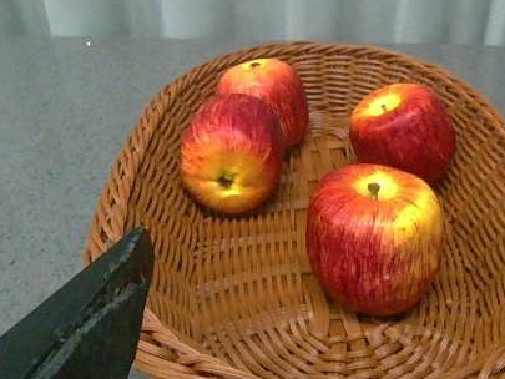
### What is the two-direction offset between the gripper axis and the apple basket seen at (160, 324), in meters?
0.063 m to the left, then 0.083 m down

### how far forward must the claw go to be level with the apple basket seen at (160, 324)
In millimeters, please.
44 mm

